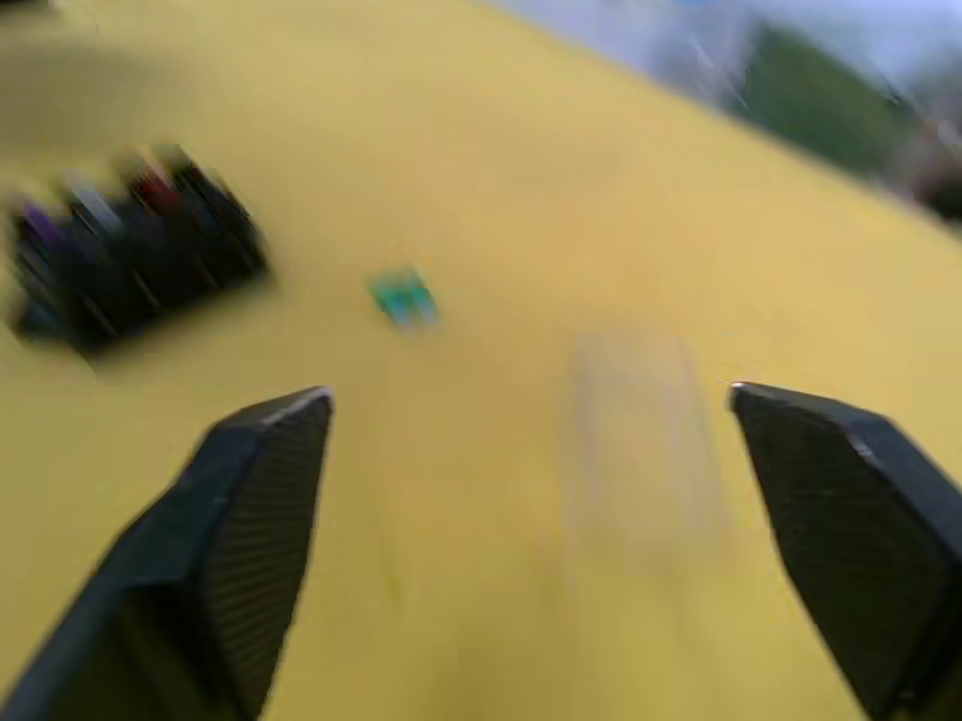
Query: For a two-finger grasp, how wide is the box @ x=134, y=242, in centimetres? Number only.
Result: 4.5
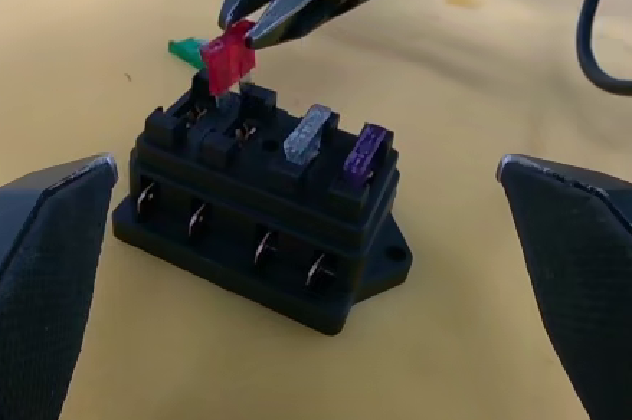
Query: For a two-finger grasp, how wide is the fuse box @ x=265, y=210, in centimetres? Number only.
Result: 4.9
